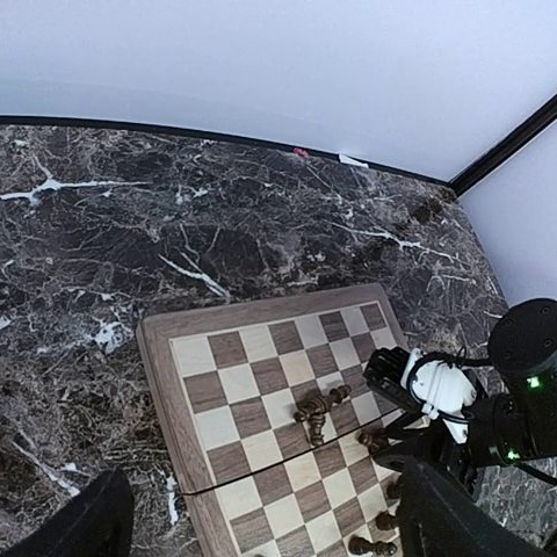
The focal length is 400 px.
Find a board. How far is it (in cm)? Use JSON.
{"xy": [232, 370], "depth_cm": 32.4}
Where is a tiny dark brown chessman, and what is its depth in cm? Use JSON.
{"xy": [386, 521], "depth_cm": 30.7}
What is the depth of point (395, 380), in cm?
26.6
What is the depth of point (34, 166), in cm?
34.6
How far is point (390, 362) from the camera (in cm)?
27.2
